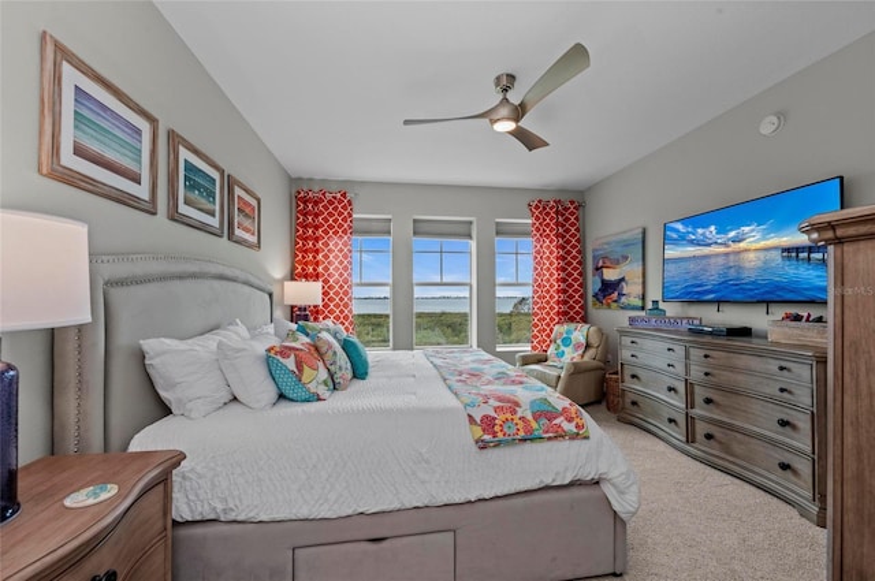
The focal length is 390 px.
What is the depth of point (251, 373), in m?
1.735
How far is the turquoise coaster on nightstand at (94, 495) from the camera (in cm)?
96.1
